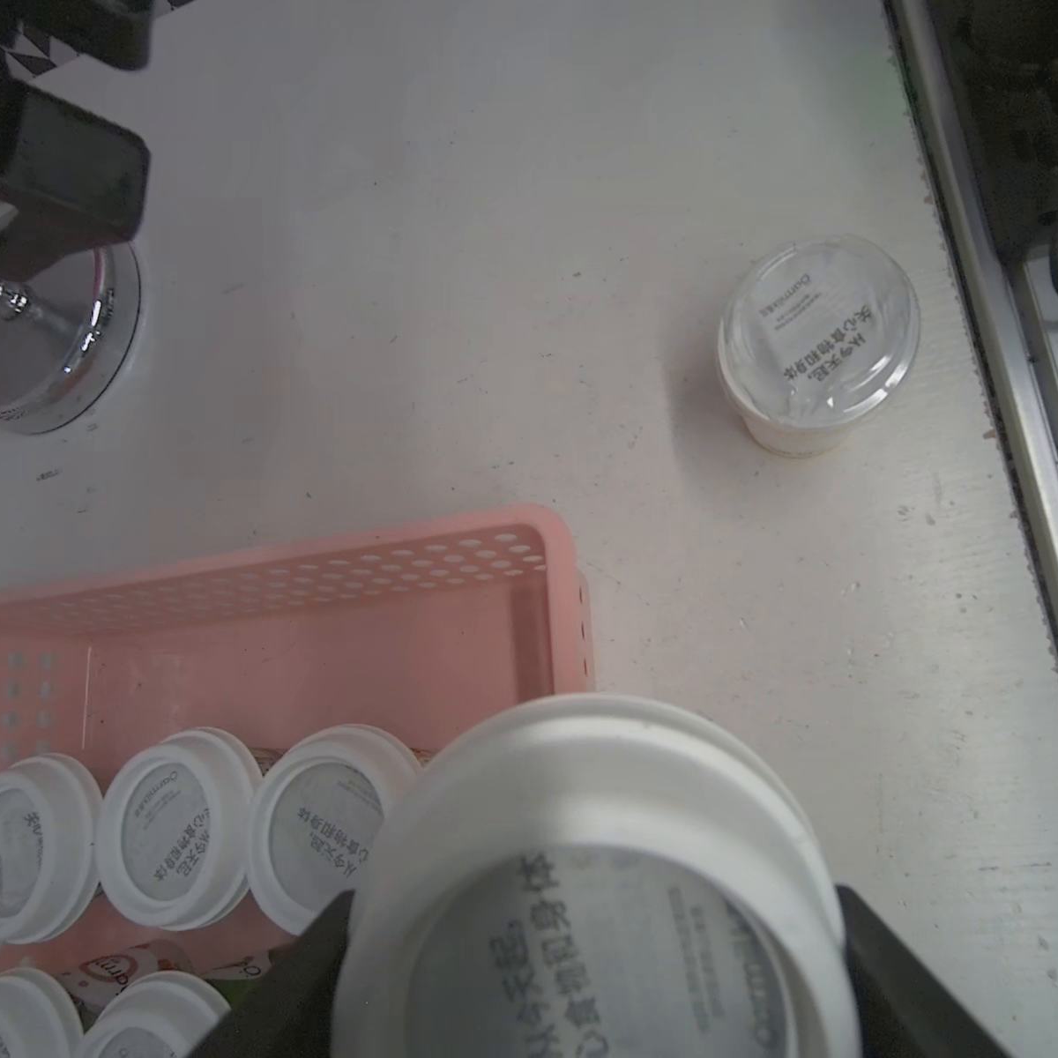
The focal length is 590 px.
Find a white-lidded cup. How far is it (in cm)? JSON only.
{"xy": [818, 336], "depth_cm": 22.2}
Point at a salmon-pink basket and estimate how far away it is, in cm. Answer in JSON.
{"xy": [406, 629], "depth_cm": 30.5}
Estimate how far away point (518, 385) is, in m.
0.311
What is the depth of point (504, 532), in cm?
22.6
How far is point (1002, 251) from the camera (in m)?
0.258
